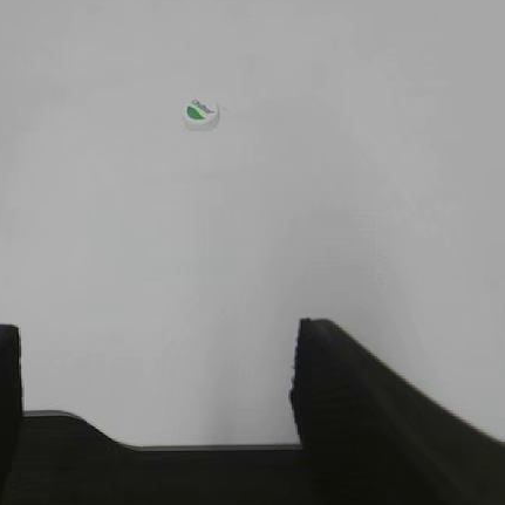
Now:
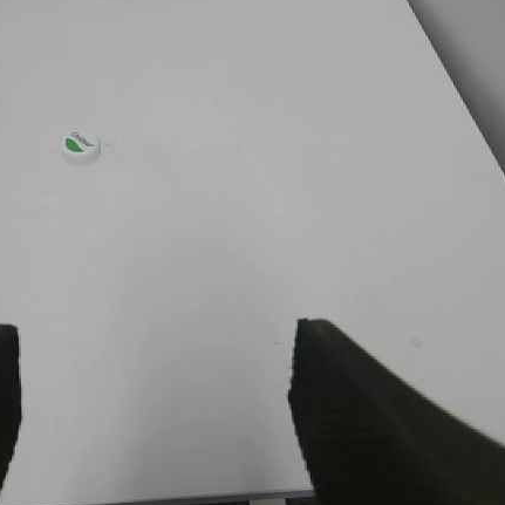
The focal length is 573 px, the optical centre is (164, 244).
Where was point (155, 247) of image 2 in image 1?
[275, 212]
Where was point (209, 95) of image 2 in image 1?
[328, 51]
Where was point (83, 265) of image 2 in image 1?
[208, 230]
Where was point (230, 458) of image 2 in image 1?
hidden
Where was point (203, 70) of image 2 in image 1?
[322, 24]
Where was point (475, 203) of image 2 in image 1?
out of view
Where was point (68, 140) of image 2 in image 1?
[189, 107]
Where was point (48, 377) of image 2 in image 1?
[181, 334]
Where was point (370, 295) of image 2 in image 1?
[500, 259]
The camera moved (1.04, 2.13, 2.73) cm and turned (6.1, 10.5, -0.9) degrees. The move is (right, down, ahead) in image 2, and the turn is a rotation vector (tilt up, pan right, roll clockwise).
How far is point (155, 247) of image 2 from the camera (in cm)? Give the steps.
Match in image 1: (275, 212)
Lens distortion: small
With the camera's turn undone = (275, 212) rotated by (-6.1, -10.5, 0.9) degrees = (169, 274)
Shift in y = 274 - 247 = 27 px
Pixels from centre = 274 - 244 = 30 px
Depth = (focal length * move down - pixels from centre * move ahead) / shift = (573 * 2.13 - 30 * 2.73) / 27 = (1220.49 - 81.9) / 27 = 1138.59 / 27 = 42.2 cm
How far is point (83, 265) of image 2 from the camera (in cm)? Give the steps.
Match in image 1: (208, 230)
Lens distortion: small
With the camera's turn undone = (208, 230) rotated by (-6.1, -10.5, 0.9) degrees = (102, 291)
Shift in y = 291 - 265 = 26 px
Pixels from centre = 291 - 244 = 47 px
Depth = (focal length * move down - pixels from centre * move ahead) / shift = (573 * 2.13 - 47 * 2.73) / 26 = (1220.49 - 128.31) / 26 = 1092.18 / 26 = 42.0 cm
